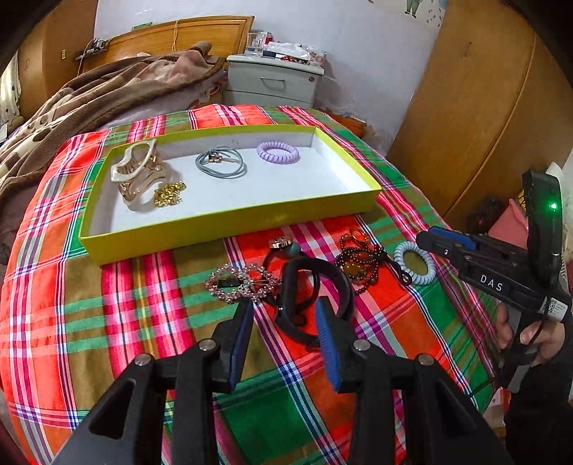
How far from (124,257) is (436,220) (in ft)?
1.225

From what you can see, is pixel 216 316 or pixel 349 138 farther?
pixel 349 138

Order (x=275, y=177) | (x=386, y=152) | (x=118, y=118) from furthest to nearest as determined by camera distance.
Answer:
(x=386, y=152) > (x=118, y=118) > (x=275, y=177)

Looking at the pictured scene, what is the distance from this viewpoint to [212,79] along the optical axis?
0.677 m

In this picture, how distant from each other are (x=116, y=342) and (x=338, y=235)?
0.205 metres

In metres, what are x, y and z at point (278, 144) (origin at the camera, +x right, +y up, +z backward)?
(-0.007, 0.137, -0.276)

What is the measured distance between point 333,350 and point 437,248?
159 millimetres

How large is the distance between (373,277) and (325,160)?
18.0 centimetres

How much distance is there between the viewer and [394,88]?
0.969m

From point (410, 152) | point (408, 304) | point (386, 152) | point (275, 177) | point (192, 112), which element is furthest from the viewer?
point (386, 152)

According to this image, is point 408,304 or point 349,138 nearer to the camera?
point 408,304

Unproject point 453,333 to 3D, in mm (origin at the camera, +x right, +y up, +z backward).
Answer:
(167, -86, -155)

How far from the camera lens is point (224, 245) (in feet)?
0.563

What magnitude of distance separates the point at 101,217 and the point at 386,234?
0.288 metres

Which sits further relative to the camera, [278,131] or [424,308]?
[278,131]

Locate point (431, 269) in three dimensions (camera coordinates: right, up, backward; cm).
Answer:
(15.3, -2.4, -18.9)

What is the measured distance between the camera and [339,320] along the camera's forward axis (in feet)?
0.315

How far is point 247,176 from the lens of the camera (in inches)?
8.92

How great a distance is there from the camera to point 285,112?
38.6 cm

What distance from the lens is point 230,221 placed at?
15.8 centimetres

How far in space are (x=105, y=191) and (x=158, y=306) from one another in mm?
139

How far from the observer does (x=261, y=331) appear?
136mm

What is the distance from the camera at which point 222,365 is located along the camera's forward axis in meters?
0.069
